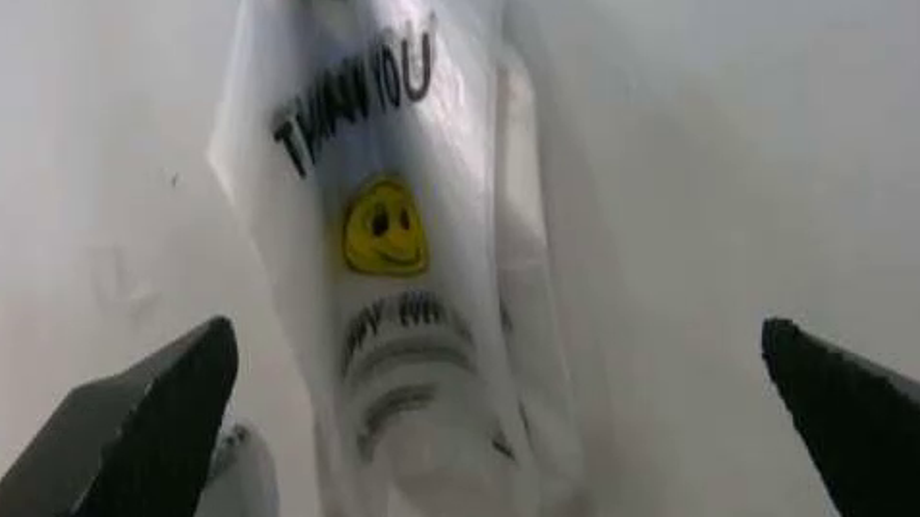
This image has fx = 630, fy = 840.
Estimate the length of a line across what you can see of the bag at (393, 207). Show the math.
Physical size ≈ 19.0 cm
Edges: (249, 231), (538, 184)
Apparent size = sqrt((538 - 249)^2 + (231 - 184)^2) = 293 px
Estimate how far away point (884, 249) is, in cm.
38.7
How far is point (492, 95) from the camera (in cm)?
35.7
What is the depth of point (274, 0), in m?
0.423
